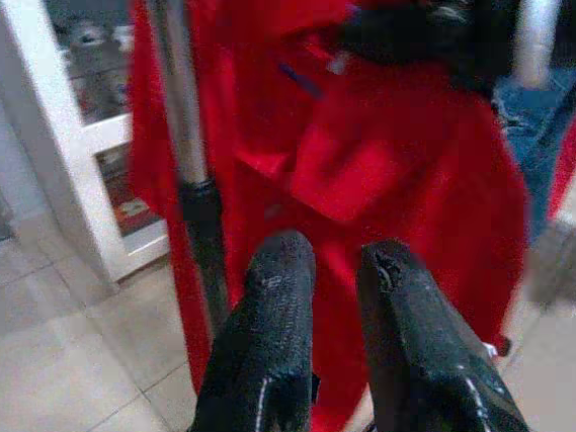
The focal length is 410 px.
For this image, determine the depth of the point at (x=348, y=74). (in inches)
The camera is 11.2 inches from the point at (x=348, y=74).
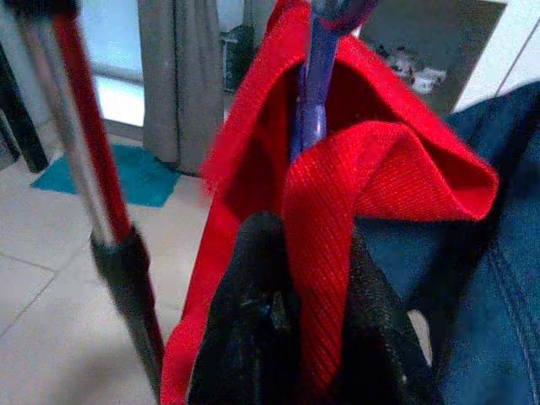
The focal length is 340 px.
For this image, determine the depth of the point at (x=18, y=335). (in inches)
The camera is 32.8 inches from the point at (x=18, y=335).
